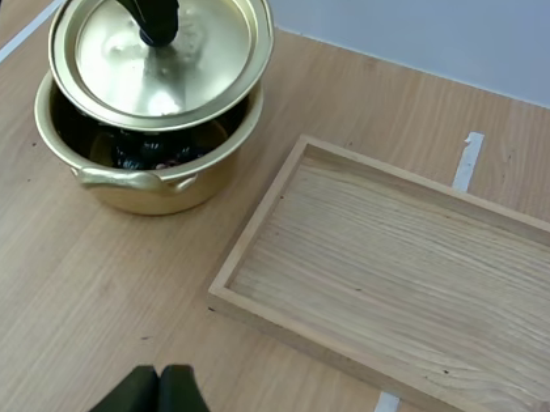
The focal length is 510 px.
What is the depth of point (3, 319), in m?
0.357
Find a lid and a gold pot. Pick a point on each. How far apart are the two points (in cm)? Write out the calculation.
Lid: at (132, 85), depth: about 34.5 cm
Gold pot: at (147, 192), depth: about 34.6 cm
Gap in the image plane: about 7.4 cm
Depth gap = 34.6 - 34.5 = 0.1 cm
Total distance = sqrt(gap in the image plane^2 + depth gap^2) = sqrt(7.4^2 + 0.1^2) = 7.4 cm
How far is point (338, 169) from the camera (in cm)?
40.8
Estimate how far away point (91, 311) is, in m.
0.358
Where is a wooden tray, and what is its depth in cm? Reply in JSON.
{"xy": [487, 314], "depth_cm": 34.2}
